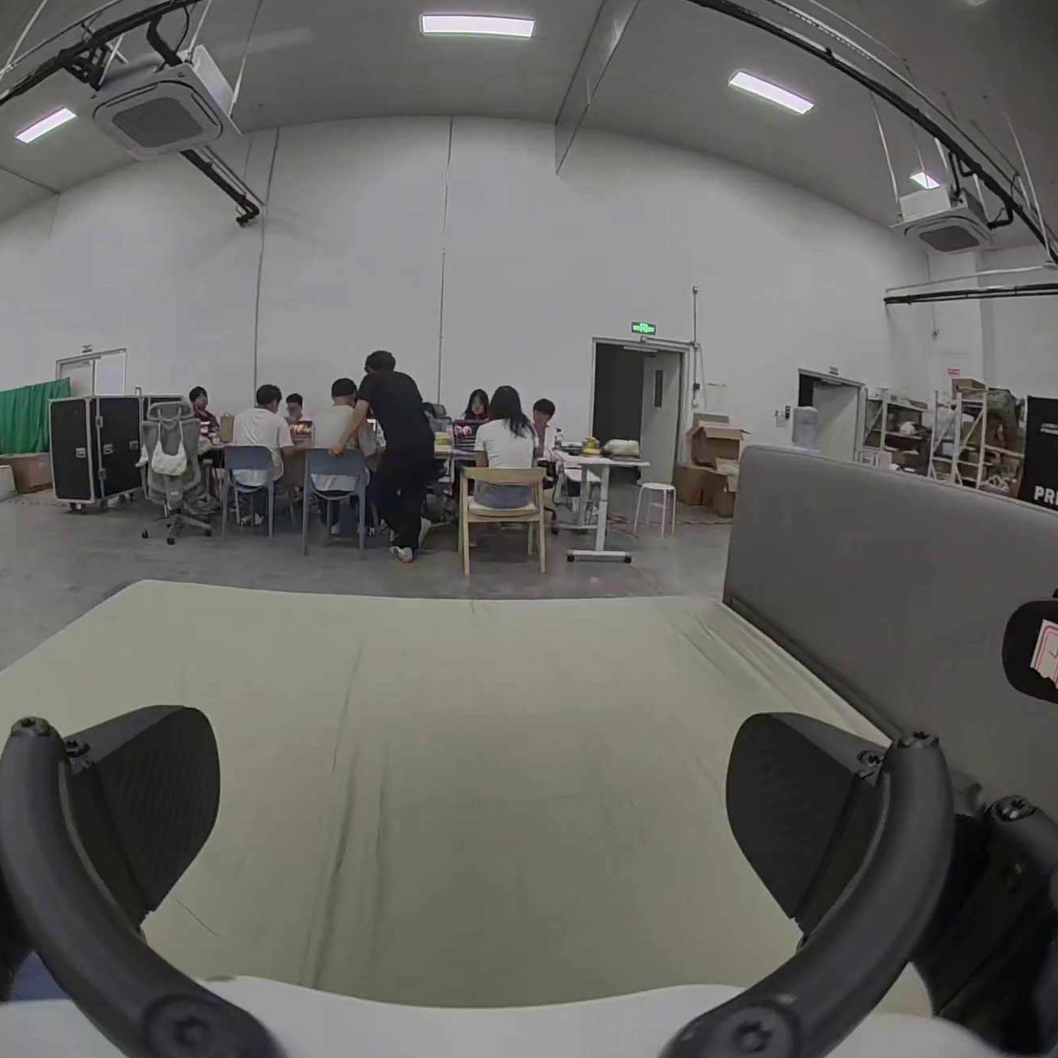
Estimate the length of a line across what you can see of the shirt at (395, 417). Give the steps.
Physical size ≈ 55.0 cm
Endpoints: (381, 372), (406, 449)
Size in the image = √((406 - 381)² + (449 - 372)²) = 81 px
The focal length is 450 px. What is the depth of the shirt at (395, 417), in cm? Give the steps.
Depth = focal length × physical size / size in the image = 450 × 55.0 / 81 = 305.6 cm
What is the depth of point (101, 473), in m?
3.861
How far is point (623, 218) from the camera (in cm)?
551.5
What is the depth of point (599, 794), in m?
0.598
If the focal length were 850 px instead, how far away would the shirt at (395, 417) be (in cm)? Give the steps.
Depth = focal length × physical size / size in the image = 850 × 55.0 / 81 = 577.2 cm
